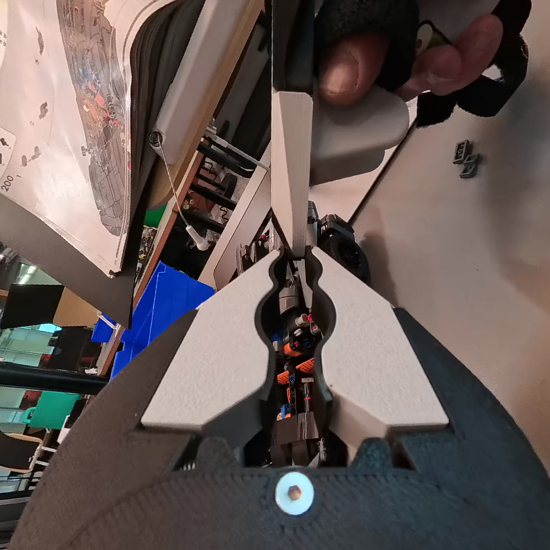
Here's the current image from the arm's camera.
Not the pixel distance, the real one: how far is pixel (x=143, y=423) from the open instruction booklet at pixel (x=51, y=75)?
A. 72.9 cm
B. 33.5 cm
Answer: B. 33.5 cm
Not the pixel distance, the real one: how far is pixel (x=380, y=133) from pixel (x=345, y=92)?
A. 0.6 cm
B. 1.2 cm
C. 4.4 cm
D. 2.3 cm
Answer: D. 2.3 cm
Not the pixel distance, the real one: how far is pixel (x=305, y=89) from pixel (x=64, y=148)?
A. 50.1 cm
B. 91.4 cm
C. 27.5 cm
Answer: C. 27.5 cm
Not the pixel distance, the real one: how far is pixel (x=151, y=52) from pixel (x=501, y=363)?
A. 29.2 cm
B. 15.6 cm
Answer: A. 29.2 cm
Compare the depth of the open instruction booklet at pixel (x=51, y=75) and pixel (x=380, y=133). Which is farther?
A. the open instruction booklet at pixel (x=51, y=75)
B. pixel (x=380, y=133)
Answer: A. the open instruction booklet at pixel (x=51, y=75)
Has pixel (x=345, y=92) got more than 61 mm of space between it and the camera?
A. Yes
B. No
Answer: A. Yes
